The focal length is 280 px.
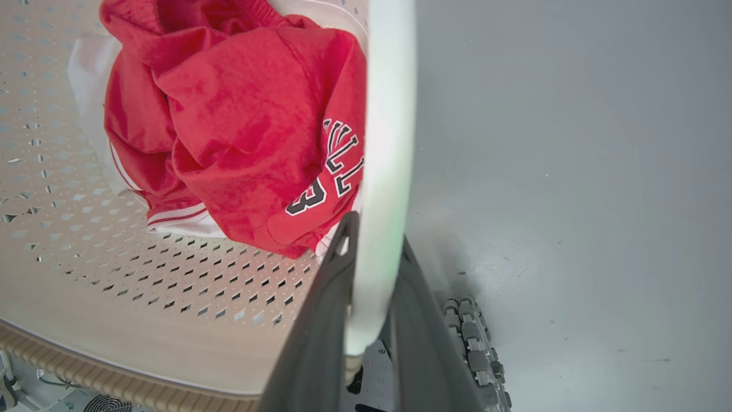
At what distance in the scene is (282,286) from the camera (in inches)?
8.48

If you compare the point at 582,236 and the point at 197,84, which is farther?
the point at 582,236

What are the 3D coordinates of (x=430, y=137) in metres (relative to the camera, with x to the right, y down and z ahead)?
(0.078, -0.076, 0.331)

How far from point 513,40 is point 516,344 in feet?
1.274

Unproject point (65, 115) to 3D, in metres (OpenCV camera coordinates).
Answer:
(-0.274, -0.079, 0.248)

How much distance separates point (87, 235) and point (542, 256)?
0.476m

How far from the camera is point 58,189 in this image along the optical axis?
0.239 metres

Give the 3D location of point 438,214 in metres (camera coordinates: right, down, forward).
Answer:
(0.095, 0.016, 0.358)

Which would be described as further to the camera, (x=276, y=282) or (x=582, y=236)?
(x=582, y=236)

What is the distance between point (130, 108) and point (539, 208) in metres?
0.426

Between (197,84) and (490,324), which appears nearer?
(197,84)

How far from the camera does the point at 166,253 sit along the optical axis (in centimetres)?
24.4

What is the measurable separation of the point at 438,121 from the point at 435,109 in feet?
0.046

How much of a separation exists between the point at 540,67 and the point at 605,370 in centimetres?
41.4

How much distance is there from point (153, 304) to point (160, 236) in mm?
78

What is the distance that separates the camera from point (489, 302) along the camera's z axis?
1.250ft

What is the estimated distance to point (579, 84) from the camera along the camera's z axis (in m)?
0.283

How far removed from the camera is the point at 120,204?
267 millimetres

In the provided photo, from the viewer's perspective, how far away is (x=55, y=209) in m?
0.232

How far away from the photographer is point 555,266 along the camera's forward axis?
1.133 feet

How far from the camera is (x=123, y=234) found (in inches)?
9.90
